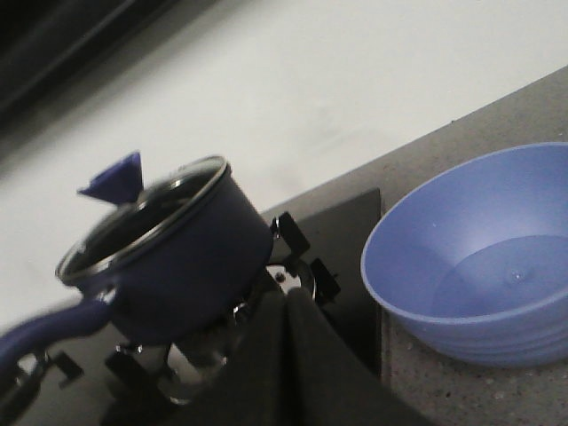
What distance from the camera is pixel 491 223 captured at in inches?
11.65

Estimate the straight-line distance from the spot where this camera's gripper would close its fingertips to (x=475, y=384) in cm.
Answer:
18.3

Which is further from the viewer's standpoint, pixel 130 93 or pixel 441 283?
pixel 130 93

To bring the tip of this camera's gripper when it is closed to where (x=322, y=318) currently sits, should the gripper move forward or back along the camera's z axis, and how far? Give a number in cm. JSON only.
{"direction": "back", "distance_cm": 2.2}

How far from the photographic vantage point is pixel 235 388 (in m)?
0.07

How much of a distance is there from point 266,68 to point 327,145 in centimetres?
13.2

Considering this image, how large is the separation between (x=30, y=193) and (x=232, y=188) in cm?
53.2

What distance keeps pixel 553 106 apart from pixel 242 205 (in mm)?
340

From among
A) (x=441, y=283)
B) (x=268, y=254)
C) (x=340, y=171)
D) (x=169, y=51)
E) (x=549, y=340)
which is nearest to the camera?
(x=549, y=340)

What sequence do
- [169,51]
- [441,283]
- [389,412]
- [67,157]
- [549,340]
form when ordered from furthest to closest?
[67,157]
[169,51]
[441,283]
[549,340]
[389,412]

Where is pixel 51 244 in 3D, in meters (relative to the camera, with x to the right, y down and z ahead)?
(-0.418, 0.072, 0.776)

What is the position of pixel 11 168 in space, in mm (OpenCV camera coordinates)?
(-444, -57, 707)

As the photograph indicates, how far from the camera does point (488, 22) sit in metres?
0.51

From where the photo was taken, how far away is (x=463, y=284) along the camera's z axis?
0.29 meters

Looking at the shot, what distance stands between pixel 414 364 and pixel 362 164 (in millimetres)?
368

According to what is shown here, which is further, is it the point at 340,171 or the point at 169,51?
the point at 340,171

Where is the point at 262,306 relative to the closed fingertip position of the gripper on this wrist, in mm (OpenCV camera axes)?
(-7, -8, -16)

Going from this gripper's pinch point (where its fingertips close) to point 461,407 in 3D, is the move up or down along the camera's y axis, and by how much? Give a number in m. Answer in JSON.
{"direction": "down", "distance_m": 0.081}

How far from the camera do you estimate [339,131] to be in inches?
23.44

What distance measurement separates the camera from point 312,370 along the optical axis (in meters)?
0.07

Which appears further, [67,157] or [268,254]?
[67,157]

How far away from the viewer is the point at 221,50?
56.4 cm

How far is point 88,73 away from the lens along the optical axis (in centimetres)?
58.0

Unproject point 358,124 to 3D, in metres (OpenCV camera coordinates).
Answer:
(0.096, -0.107, 0.587)

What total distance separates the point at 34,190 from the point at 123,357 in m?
0.47

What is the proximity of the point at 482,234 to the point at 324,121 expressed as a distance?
1.084 feet

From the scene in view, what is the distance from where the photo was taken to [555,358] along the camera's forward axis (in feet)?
0.69
